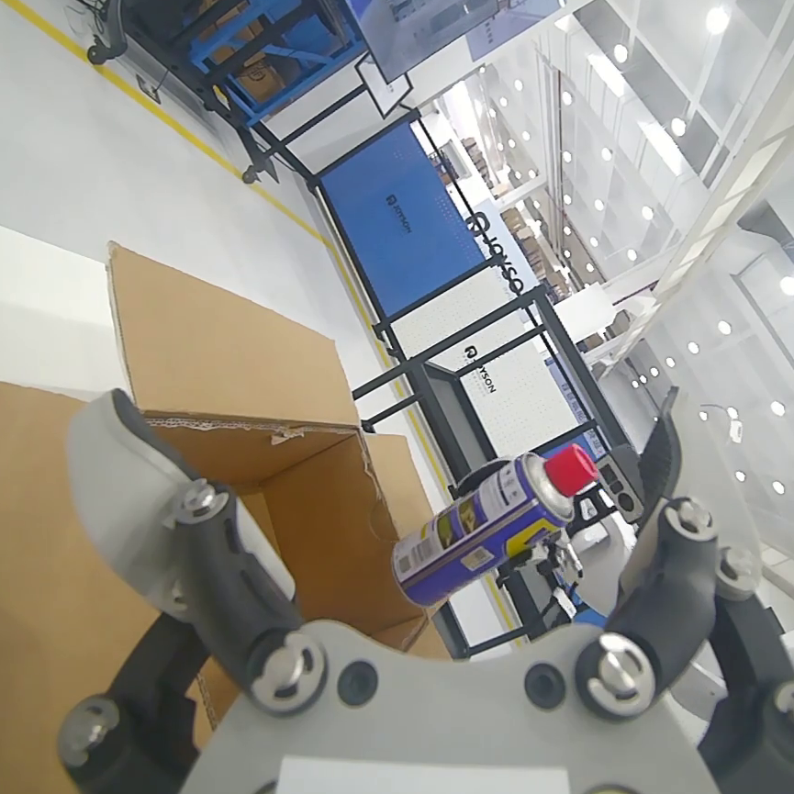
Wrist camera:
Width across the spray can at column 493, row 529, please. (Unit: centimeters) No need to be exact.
~6cm
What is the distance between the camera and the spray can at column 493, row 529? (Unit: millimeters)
~341mm
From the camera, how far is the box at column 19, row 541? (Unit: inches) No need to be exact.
~6in
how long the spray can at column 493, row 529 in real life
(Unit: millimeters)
~193mm
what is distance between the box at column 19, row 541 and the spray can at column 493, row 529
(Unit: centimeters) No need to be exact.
~28cm
